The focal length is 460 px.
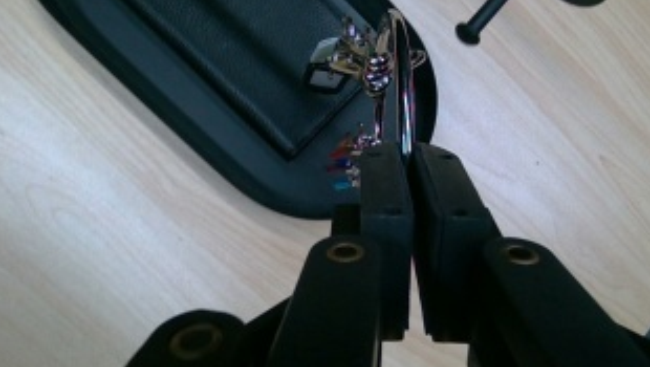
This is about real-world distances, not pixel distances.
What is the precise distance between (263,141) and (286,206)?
0.047 meters

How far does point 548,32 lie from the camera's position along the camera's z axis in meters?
0.325

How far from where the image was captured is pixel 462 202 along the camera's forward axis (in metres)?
0.081

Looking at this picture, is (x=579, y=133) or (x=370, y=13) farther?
(x=579, y=133)

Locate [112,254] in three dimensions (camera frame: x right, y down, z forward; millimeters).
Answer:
(-138, 46, 313)

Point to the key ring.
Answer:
[401,72]

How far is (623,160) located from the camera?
0.330 m

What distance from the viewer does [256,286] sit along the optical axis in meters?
0.318

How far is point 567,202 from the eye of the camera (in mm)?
329

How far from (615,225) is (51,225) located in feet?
1.308

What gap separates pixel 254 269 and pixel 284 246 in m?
0.025

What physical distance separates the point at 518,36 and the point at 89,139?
308 mm

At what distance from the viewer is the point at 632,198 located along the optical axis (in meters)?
0.332

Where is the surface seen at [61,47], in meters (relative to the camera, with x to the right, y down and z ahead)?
(-0.169, -0.089, 0.307)

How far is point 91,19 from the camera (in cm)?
30.7

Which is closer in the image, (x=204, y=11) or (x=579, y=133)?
(x=204, y=11)

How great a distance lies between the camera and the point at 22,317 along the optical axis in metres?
0.311
